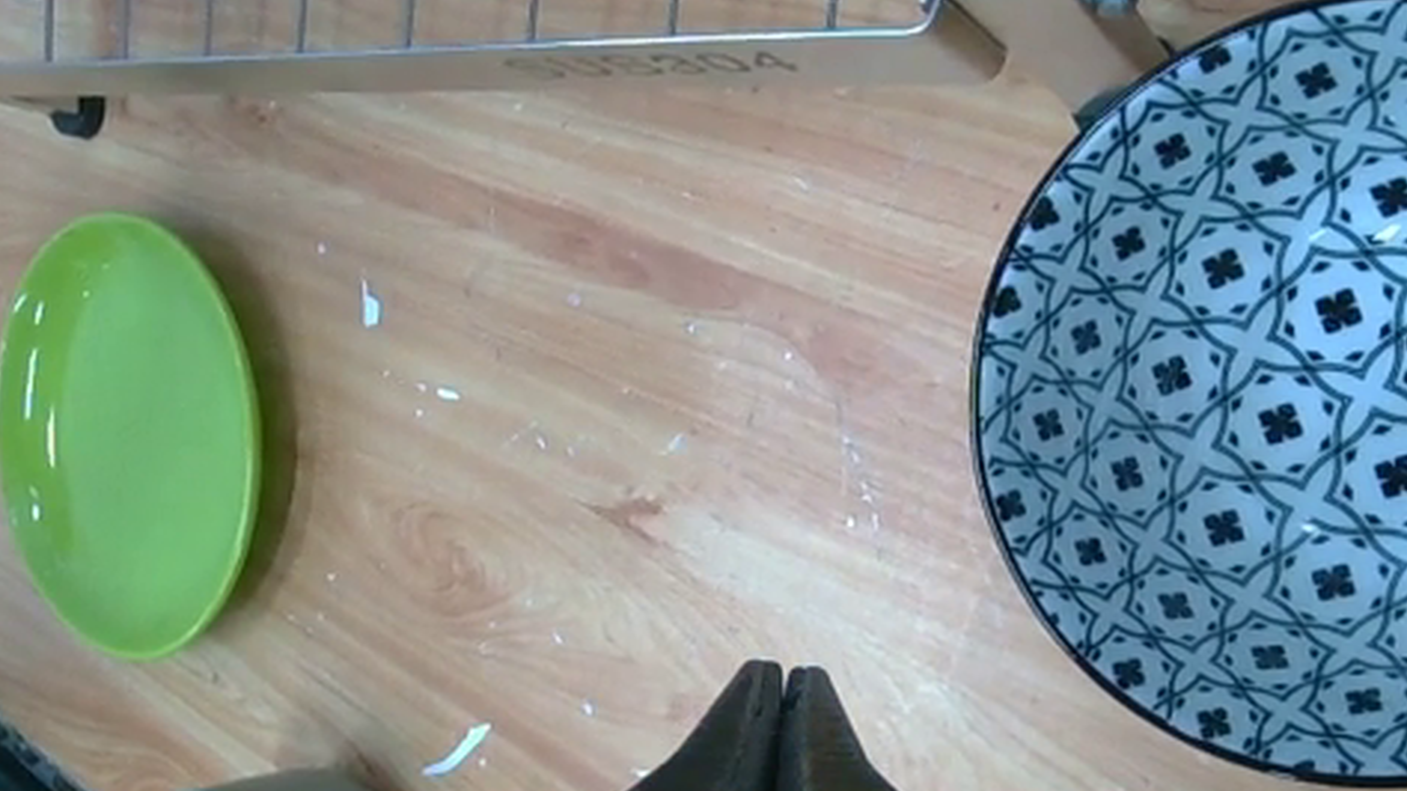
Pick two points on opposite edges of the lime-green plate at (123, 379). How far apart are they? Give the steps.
Physical size ~ 15.0 cm
Edges: (126, 215), (126, 655)
Size in the image = 655 - 215 = 440 px
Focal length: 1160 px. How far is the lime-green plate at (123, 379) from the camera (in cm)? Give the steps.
Depth = focal length * physical size / size in the image = 1160 * 15.0 / 440 = 39.5 cm
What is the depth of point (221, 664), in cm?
40.1
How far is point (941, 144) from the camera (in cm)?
25.8
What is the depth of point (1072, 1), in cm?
17.2
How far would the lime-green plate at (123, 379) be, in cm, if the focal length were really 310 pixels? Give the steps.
Depth = focal length * physical size / size in the image = 310 * 15.0 / 440 = 10.6 cm
